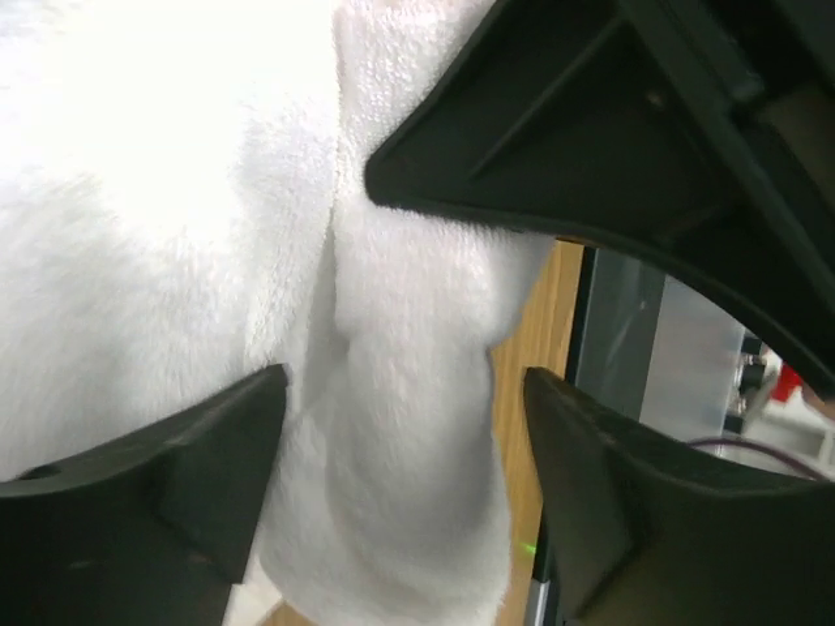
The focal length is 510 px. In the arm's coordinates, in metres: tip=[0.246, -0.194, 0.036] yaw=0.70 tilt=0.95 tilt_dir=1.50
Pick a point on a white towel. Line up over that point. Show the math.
White towel: pixel (196, 240)
Where the gripper would land: (401, 375)
Error right in the image ~ -0.044 m
Error up in the image ~ 0.041 m
Image right, in the arm's axes = (cos(yaw), sin(yaw)) = (cos(0.70), sin(0.70)) = (0.765, 0.644)
Image up, in the arm's axes = (-sin(yaw), cos(yaw)) = (-0.644, 0.765)
Move = error right * image right + error up * image up = -0.044 * (0.765, 0.644) + 0.041 * (-0.644, 0.765) = (-0.060, 0.003) m
Target = tip + move = (0.246, -0.194) + (-0.060, 0.003) = (0.186, -0.191) m
Length of the move = sqrt((-0.060)**2 + 0.003**2) = 0.060 m
Lined up before moving (within 0.02 m)? 0.060 >= 0.02, so no
